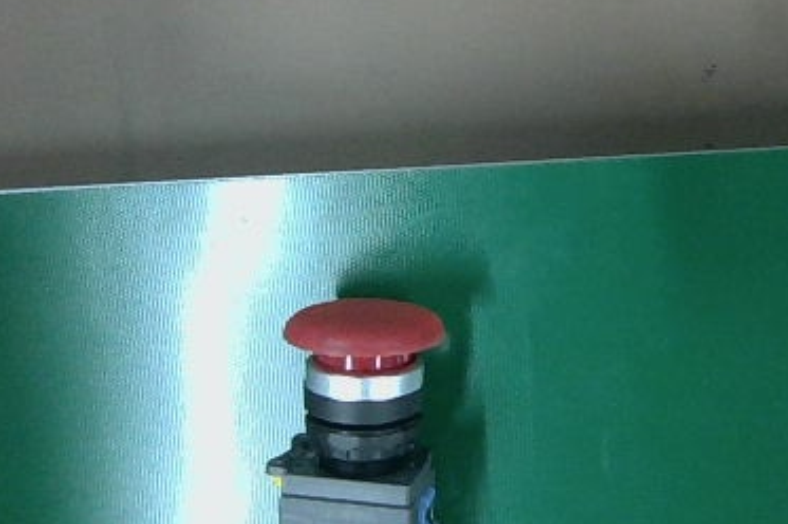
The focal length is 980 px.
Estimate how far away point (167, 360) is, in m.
0.270
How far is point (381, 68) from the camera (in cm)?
33.1
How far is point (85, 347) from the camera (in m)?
0.272
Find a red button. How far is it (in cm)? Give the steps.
Location: (355, 334)
Endpoints: (284, 335), (444, 335)
Apparent span = 444 - 284 = 160 px
True span ≈ 4.1 cm
Distance from the camera = focal length * true span / apparent span = 980 * 4.1 / 160 = 25.1 cm
